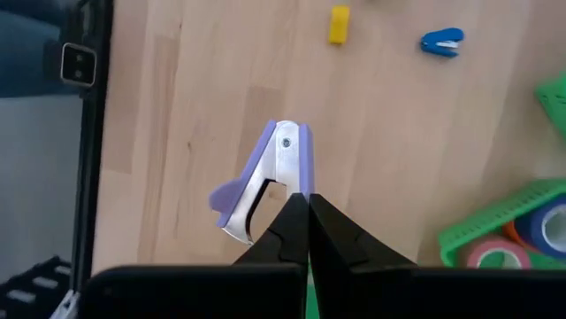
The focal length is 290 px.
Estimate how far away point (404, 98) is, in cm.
32.0
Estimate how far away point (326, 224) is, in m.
0.079
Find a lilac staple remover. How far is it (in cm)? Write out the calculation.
Position in the image: (264, 181)
Edges: (229, 234), (310, 132)
Apparent size = sqrt((310 - 229)^2 + (234 - 132)^2) = 130 px
Physical size ≈ 5.6 cm
Depth = focal length * physical size / apparent size = 290 * 5.6 / 130 = 12.5 cm
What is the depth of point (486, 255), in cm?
30.3
